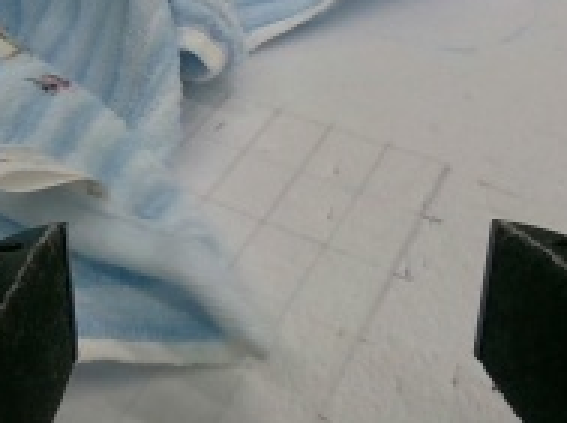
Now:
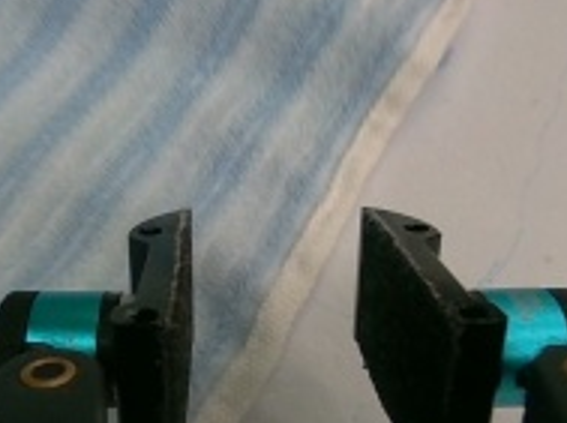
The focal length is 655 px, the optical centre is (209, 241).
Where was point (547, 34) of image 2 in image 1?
out of view
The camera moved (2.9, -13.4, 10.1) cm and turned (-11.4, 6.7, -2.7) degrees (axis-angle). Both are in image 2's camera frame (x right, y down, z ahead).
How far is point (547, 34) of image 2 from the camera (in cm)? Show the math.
In image 1: out of view, so can't triangulate
Estimated depth ≈ 17.9 cm
